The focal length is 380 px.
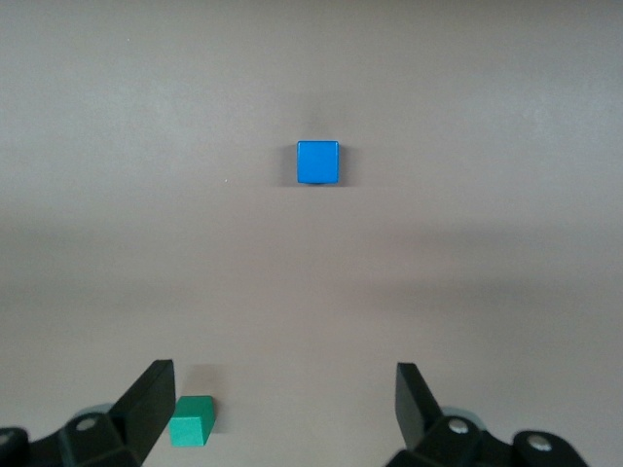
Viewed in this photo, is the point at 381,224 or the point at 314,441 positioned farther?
the point at 314,441

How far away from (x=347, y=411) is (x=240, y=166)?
39.7cm

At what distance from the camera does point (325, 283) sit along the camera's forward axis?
0.533m

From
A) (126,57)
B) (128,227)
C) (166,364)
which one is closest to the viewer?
(166,364)

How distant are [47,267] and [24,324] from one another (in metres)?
0.101

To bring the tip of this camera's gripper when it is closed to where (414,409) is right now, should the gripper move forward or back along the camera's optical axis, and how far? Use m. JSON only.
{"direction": "back", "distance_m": 0.045}

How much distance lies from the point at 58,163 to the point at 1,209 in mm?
110

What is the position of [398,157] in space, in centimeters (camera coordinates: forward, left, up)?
(49.6, -11.1, 10.3)

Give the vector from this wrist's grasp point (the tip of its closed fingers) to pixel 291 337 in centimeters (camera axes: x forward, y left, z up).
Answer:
(38.7, 2.2, -9.0)

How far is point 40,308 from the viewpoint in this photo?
0.551m

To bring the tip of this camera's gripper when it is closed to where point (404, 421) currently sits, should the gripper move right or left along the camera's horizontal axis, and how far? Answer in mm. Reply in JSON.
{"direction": "right", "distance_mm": 42}

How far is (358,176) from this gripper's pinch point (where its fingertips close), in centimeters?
37.1

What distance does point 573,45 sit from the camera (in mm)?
464

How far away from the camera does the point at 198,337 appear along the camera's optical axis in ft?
1.818

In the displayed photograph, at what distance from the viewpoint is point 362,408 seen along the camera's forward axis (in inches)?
22.55

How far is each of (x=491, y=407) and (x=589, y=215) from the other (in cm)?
31.3

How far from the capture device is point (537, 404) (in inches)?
22.25

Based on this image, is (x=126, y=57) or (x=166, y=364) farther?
(x=126, y=57)

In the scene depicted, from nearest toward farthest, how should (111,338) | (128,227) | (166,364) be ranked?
(166,364), (128,227), (111,338)

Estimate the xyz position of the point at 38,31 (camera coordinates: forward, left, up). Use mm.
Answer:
(474, 349, 258)

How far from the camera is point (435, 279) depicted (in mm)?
528

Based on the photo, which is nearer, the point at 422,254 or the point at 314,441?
the point at 422,254

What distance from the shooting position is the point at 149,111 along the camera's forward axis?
490 millimetres

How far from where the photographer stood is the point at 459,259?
522mm

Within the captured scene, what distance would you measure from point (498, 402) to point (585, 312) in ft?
0.596

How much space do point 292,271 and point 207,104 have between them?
0.820 ft

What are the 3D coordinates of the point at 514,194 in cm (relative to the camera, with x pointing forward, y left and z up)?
(50.2, -26.9, 5.5)
